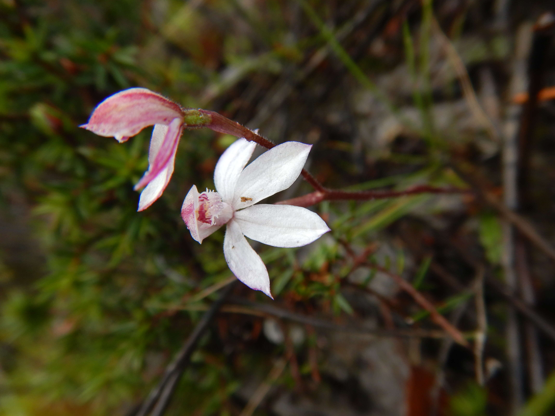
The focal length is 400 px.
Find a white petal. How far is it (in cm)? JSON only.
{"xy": [280, 224], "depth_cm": 4.6}
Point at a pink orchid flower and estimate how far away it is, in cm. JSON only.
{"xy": [249, 214], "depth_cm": 4.9}
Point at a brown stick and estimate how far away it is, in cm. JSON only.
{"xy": [424, 305], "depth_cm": 6.7}
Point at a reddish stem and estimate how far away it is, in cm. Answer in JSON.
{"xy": [321, 191], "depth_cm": 5.5}
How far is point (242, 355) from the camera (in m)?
0.093
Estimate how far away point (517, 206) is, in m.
0.083
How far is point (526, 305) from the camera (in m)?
0.075
